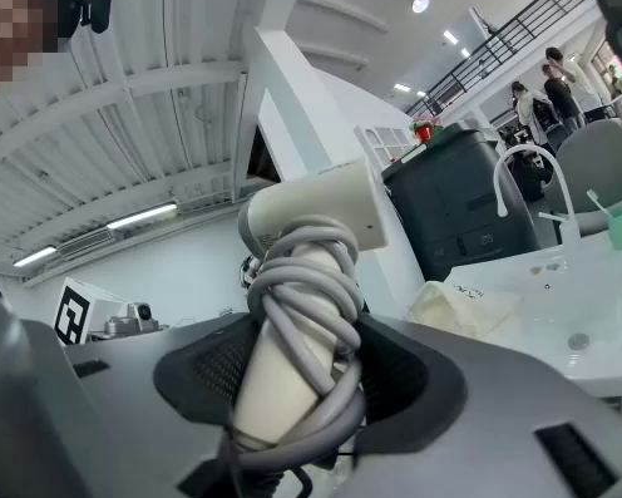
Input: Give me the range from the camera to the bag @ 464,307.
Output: Estimated at 39.4 cm.
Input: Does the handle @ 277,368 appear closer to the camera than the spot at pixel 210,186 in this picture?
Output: Yes.
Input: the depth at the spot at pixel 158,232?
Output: It's roughly 340.7 cm from the lens.
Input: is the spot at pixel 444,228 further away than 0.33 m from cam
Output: Yes.
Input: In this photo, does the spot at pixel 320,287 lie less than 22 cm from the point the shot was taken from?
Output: Yes.
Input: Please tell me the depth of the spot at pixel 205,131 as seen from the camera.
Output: The spot at pixel 205,131 sits about 190.7 cm away.
